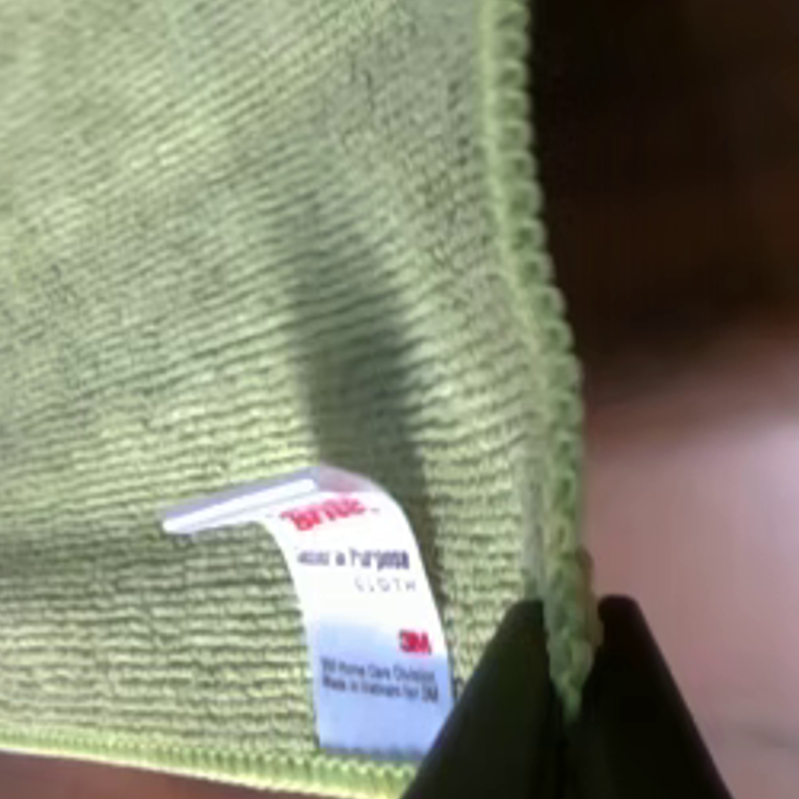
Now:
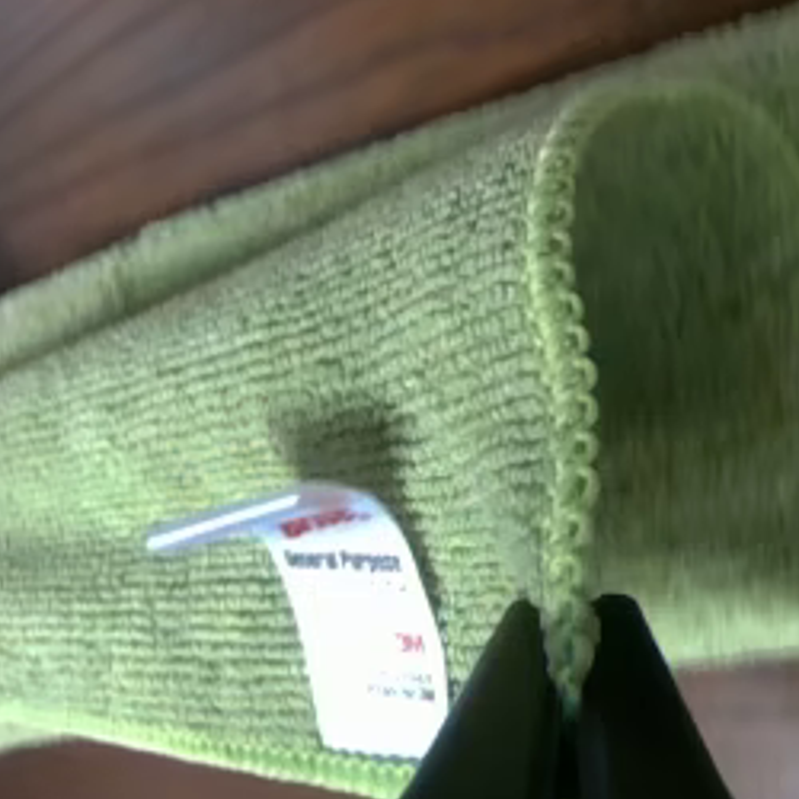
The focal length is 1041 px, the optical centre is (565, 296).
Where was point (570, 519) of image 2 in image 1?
moved
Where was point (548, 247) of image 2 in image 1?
moved
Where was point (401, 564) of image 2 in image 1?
moved
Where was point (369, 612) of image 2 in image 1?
moved
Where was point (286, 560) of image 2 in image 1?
moved
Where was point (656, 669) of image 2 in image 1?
on the gripper
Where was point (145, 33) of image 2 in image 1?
out of view
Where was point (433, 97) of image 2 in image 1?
out of view
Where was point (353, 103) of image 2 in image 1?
out of view
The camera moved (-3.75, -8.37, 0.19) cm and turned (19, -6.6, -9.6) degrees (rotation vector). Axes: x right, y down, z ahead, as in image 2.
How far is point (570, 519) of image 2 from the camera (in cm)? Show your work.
Same point in image 1: it moved, so can't triangulate
Estimated depth ≈ 9.2 cm
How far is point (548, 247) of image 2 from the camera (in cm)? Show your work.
Same point in image 1: it moved, so can't triangulate
Estimated depth ≈ 10.5 cm
